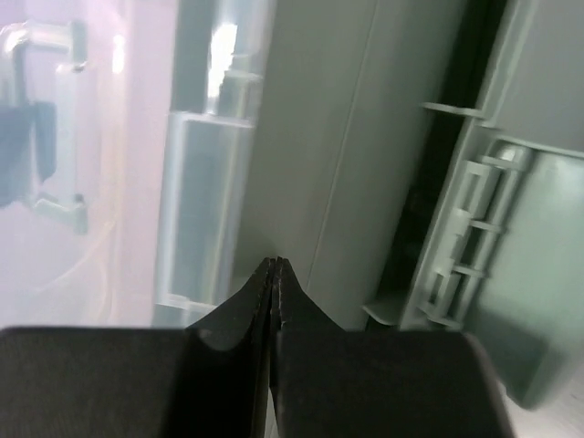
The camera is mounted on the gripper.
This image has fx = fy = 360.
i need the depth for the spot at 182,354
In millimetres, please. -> 33 mm.
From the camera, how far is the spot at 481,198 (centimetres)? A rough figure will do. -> 14 cm.
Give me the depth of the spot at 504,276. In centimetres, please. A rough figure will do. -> 13 cm.
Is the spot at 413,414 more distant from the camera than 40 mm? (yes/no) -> No.
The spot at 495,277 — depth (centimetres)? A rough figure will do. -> 13 cm.
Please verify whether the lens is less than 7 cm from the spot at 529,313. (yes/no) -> No.
